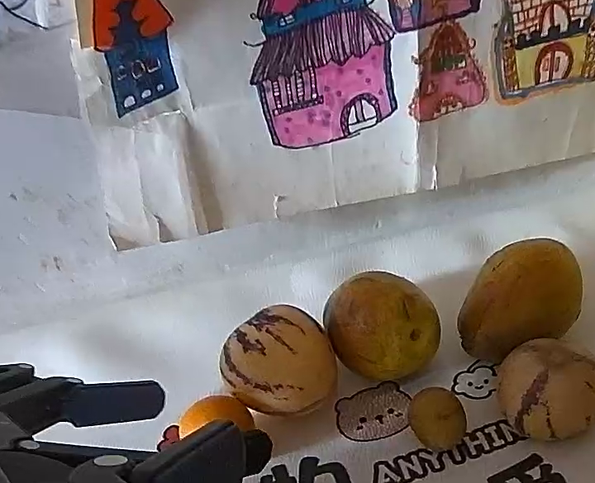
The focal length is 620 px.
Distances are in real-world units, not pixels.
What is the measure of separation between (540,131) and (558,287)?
0.138 meters

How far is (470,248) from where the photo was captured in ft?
1.235

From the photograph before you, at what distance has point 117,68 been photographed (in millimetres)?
316

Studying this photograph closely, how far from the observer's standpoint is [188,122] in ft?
1.113

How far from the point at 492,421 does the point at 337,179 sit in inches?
6.52

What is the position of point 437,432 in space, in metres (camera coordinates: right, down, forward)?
(0.059, 0.083, 0.254)

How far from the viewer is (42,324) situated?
381 millimetres

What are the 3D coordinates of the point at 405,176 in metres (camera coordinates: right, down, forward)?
(0.064, -0.040, 0.368)

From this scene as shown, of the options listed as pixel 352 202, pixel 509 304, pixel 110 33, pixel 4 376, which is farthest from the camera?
pixel 352 202

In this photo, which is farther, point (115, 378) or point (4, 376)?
point (115, 378)

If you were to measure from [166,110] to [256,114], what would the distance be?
0.051 meters

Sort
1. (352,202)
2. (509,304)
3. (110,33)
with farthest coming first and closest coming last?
(352,202)
(110,33)
(509,304)

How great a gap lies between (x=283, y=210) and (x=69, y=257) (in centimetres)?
14.1

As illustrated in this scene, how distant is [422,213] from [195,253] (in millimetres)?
147

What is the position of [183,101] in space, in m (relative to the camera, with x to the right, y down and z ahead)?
(-0.065, -0.077, 0.333)

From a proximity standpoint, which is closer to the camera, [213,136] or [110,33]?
[110,33]

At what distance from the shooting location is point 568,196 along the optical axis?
402mm

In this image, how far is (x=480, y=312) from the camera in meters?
0.286

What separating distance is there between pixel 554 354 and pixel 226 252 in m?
0.215

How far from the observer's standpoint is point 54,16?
0.295 m

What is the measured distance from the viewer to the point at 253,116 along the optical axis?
0.343 meters

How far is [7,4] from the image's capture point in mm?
286

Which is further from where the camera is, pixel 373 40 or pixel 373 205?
pixel 373 205
